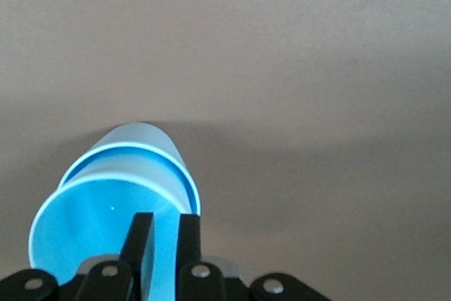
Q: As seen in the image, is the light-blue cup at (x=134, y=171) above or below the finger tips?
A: above
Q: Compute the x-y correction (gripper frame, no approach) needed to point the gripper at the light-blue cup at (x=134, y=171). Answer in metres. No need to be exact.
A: 0.01 left, 0.03 up
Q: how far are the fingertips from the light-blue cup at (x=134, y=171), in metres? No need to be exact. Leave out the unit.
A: 0.04
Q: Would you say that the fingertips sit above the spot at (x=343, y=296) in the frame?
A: yes
